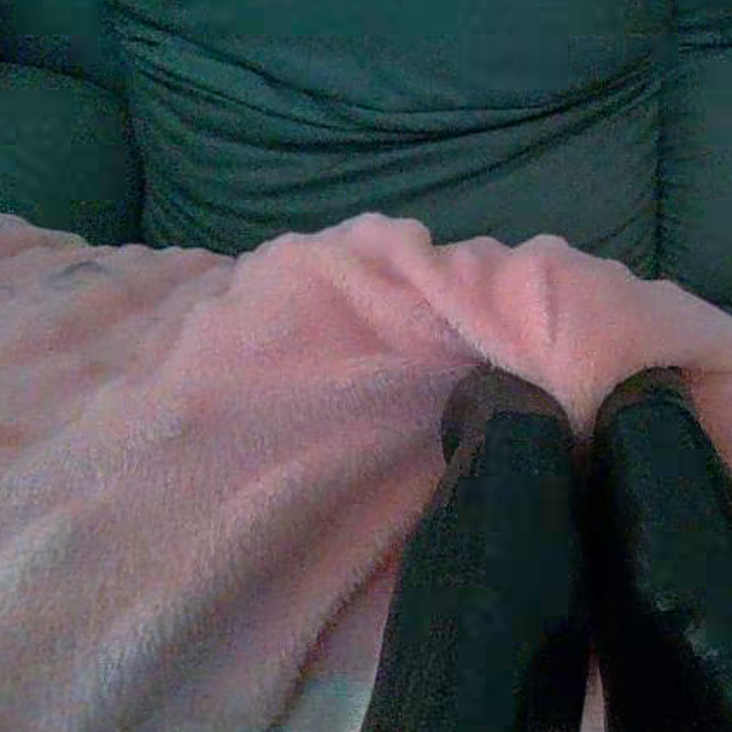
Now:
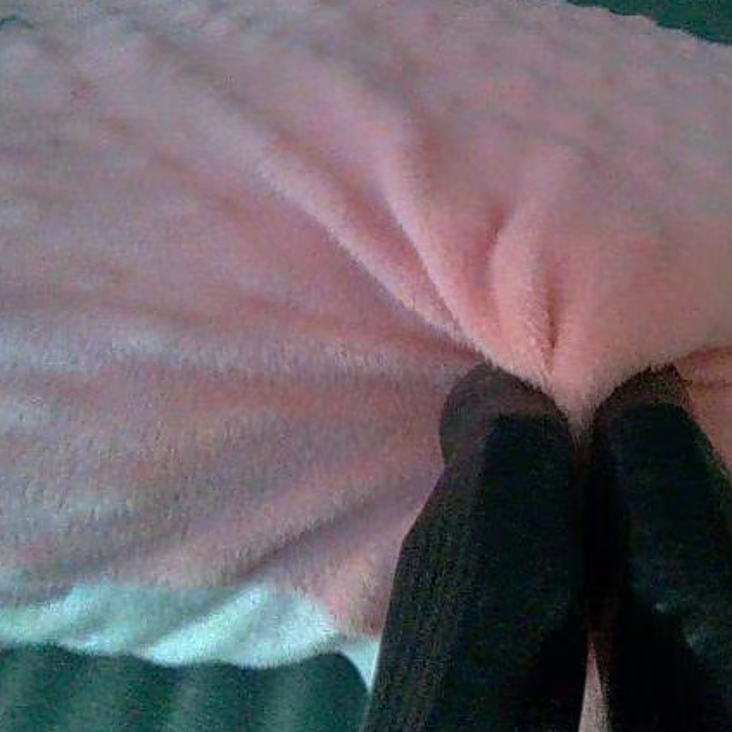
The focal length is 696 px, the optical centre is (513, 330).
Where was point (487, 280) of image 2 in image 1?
moved
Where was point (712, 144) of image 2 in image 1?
hidden
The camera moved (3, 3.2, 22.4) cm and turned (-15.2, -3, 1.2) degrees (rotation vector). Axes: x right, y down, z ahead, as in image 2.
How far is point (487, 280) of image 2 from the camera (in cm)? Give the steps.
Match in image 1: it moved, so can't triangulate
Depth by eye: about 9.3 cm
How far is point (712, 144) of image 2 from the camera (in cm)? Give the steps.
Match in image 1: hidden, so can't triangulate
Depth by eye: about 15.7 cm
